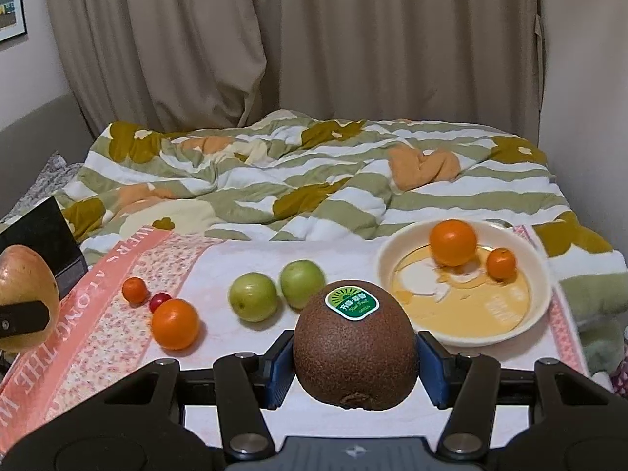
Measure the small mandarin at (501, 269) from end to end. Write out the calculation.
Real size ≈ 4.0 cm
Opposite edges: (501, 247), (501, 282)
Size in the image = 282 − 247 = 35 px
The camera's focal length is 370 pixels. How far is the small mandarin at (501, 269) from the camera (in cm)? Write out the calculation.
Distance = focal length × real size ÷ size in the image = 370 × 4.0 ÷ 35 = 42.3 cm
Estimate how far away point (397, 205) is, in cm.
92.3
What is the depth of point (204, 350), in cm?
36.5
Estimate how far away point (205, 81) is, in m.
1.336
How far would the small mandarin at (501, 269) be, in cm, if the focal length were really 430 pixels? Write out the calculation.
Distance = focal length × real size ÷ size in the image = 430 × 4.0 ÷ 35 = 49.1 cm
